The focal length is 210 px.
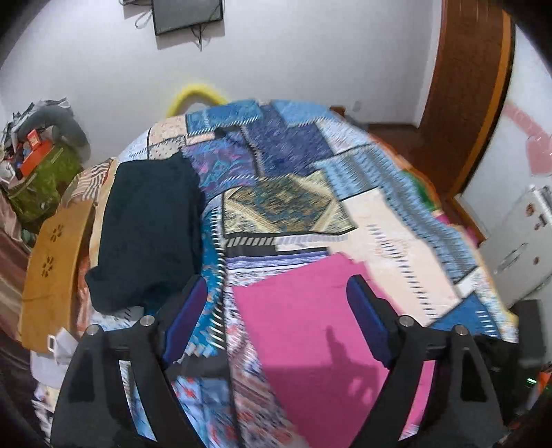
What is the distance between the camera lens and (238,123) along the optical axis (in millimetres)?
606

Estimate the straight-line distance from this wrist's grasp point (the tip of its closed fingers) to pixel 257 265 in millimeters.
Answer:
181

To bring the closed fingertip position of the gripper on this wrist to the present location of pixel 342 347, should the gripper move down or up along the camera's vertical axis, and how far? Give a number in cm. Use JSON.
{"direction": "down", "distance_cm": 9.4}

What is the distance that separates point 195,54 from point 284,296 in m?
1.394

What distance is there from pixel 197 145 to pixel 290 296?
20.10 inches

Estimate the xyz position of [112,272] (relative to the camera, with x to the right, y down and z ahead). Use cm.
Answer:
(-27.4, 8.5, 26.8)

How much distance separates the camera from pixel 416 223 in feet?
1.172

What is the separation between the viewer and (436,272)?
0.864 feet

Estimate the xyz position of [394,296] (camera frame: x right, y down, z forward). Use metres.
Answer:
(0.169, 0.108, 0.258)

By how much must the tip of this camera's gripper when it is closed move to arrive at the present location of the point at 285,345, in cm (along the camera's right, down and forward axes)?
(0.9, 9.3, 6.2)

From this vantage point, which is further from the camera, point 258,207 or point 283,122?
point 283,122

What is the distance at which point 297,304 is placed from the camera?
9.33 inches

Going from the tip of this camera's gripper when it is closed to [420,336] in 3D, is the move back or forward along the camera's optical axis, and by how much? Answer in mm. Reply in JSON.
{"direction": "back", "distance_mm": 73}

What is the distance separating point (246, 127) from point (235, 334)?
563 mm

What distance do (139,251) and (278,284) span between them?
0.221 meters

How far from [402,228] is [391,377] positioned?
37.0 centimetres

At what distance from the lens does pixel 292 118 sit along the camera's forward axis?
0.593 m

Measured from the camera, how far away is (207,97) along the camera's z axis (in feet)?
3.857

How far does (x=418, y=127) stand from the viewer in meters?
1.780

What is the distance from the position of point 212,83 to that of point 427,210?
1362 mm

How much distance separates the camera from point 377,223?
0.375 m

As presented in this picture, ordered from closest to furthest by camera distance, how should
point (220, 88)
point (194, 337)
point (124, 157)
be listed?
1. point (194, 337)
2. point (124, 157)
3. point (220, 88)

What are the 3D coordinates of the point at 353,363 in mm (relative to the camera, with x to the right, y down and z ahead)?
(75, 139, 165)

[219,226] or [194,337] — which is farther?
[219,226]

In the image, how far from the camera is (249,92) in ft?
4.088

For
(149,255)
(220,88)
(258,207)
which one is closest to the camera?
(149,255)
